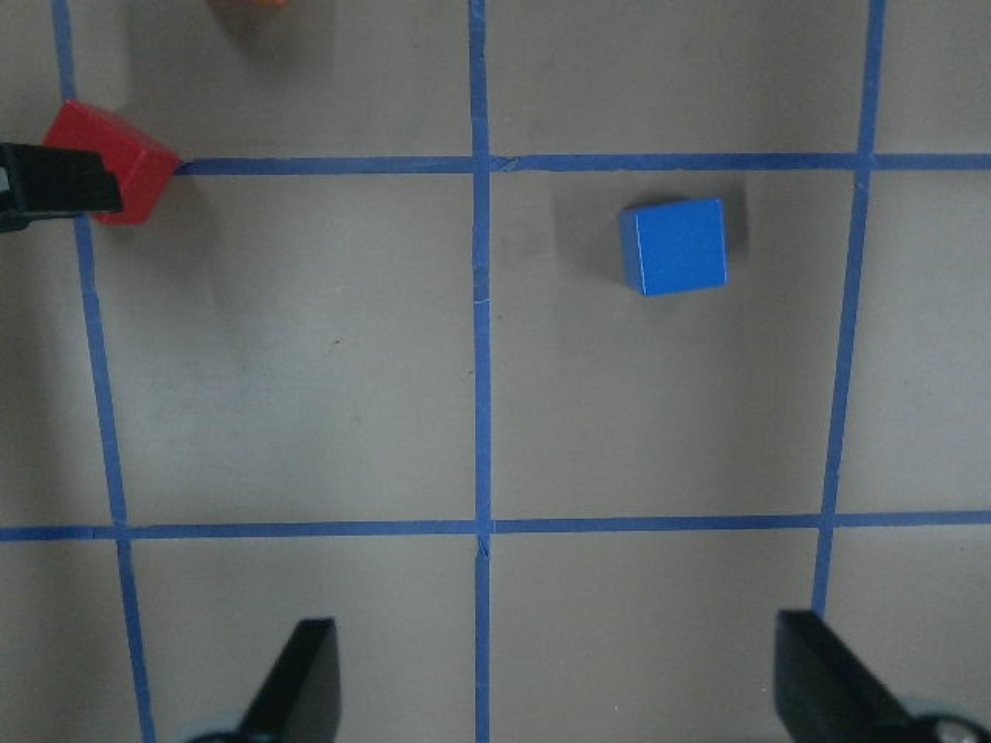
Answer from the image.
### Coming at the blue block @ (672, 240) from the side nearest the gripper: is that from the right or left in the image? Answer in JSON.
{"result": "left"}

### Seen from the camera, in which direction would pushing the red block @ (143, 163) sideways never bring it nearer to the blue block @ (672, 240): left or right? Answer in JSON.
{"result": "left"}

